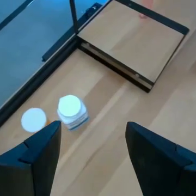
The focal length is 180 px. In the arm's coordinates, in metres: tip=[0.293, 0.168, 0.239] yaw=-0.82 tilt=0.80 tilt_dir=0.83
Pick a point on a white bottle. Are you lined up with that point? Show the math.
White bottle: at (72, 110)
Spot straight below the gripper: (95, 166)
Error right in the picture ≈ -0.035 m
Error up in the picture ≈ 0.079 m
Picture right, in the arm's axes = (cos(yaw), sin(yaw)) = (cos(-0.82), sin(-0.82)) = (0.682, -0.731)
Picture up, in the arm's axes = (-sin(yaw), cos(yaw)) = (0.731, 0.682)
Move = error right · picture right + error up · picture up = -0.035 · (0.682, -0.731) + 0.079 · (0.731, 0.682) = (0.034, 0.079) m
Target = tip + move = (0.293, 0.168) + (0.034, 0.079) = (0.327, 0.247) m
Distance to move = √(0.034² + 0.079²) = 0.086 m
Lined up (within 0.02 m)? 0.086 ≥ 0.02, so no
